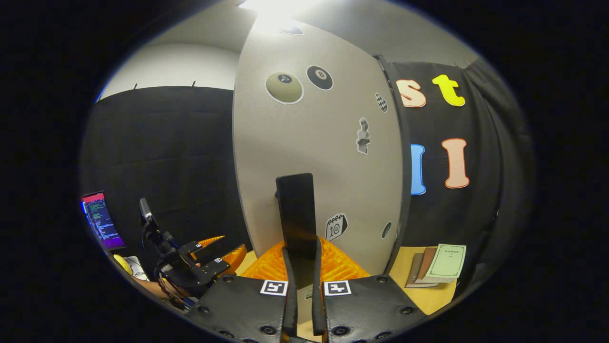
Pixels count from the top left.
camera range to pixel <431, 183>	56.8 cm.
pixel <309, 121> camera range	14.4 cm.
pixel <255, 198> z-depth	11.8 cm.
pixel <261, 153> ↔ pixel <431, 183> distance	80.5 cm.
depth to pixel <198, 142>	69.3 cm.
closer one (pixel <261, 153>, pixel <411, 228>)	Pixel <261, 153>.
